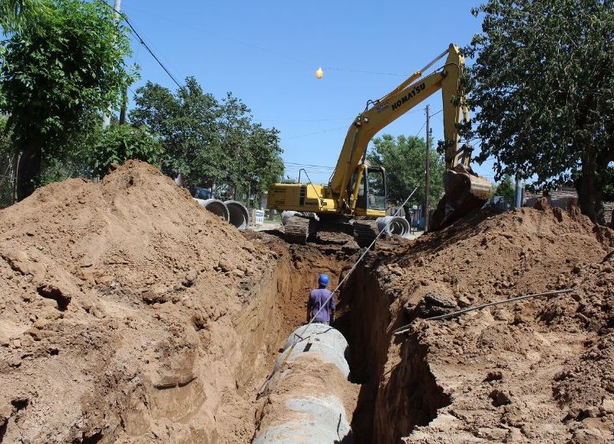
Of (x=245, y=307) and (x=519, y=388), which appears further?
(x=245, y=307)

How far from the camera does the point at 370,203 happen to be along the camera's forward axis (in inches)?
687

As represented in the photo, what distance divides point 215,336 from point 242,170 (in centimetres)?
2295

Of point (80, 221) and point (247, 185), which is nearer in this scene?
point (80, 221)

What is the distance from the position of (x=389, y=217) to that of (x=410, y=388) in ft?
50.4

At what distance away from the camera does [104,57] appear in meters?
11.9

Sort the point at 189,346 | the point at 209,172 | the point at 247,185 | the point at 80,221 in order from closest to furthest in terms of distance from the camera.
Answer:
the point at 189,346 < the point at 80,221 < the point at 209,172 < the point at 247,185

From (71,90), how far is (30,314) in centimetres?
771

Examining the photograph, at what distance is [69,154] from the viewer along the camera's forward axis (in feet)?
46.0

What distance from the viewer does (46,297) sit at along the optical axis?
17.9 ft

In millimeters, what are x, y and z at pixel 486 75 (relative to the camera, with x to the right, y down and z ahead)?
(3552, -2893, 11438)

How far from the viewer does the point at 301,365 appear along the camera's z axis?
308 inches

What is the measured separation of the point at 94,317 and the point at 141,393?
913 mm

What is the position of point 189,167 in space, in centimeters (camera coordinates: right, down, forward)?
(-508, -237, 2517)

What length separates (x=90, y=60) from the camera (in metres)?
11.7

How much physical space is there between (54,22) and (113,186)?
3962mm

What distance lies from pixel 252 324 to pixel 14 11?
6.28 m

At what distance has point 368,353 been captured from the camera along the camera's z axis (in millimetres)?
10164

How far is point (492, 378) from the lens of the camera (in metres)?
4.85

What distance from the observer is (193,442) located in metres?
5.89

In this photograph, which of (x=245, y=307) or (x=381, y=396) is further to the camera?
(x=245, y=307)

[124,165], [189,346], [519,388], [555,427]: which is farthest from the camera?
[124,165]

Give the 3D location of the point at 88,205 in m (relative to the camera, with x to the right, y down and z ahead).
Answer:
(-3.17, -0.23, 8.41)
